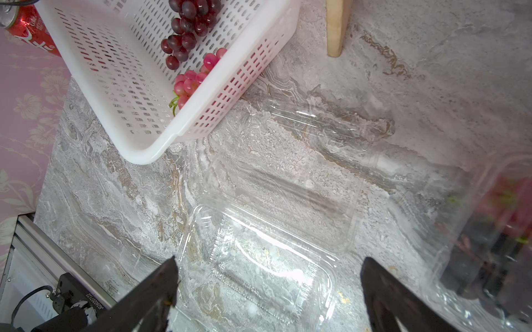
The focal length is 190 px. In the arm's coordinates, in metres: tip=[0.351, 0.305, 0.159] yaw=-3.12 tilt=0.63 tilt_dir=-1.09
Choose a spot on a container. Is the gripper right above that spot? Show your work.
Container: pixel (108, 35)
Where the gripper would land: (302, 218)
Error right in the image ≈ -0.299 m
Error up in the image ≈ 0.258 m
Image right, in the arm's axes = (cos(yaw), sin(yaw)) = (cos(-3.12), sin(-3.12)) = (-1.000, -0.022)
Image up, in the arm's axes = (-sin(yaw), cos(yaw)) = (0.022, -1.000)
Move = error right × image right + error up × image up = -0.299 × (-1.000, -0.022) + 0.258 × (0.022, -1.000) = (0.305, -0.251) m
New position = tip + move = (0.351, 0.305) + (0.305, -0.251) = (0.656, 0.054) m
Length of the move = √(0.305² + (-0.251)²) = 0.395 m
Lined up (within 0.02 m)? 0.395 ≥ 0.02, so no
